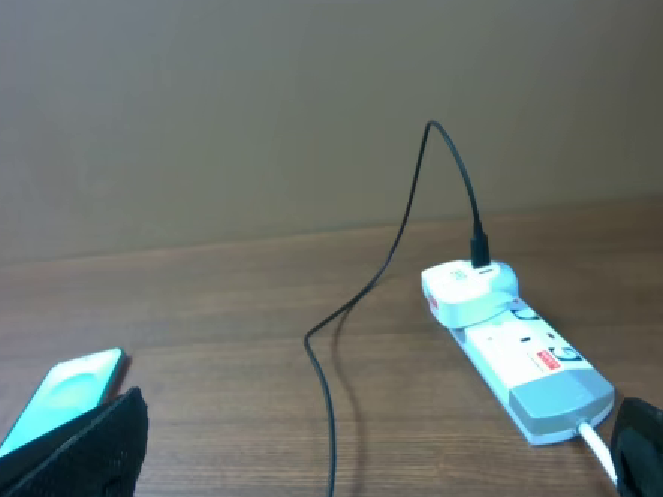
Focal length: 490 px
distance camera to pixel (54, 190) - 699 millimeters
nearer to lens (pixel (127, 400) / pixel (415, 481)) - pixel (127, 400)
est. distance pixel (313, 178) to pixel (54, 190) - 361 millimeters
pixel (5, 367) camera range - 510 millimeters
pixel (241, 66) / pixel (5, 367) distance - 400 millimeters
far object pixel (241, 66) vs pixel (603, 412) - pixel (241, 66)
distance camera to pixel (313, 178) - 626 millimeters
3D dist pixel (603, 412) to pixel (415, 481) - 122 millimeters
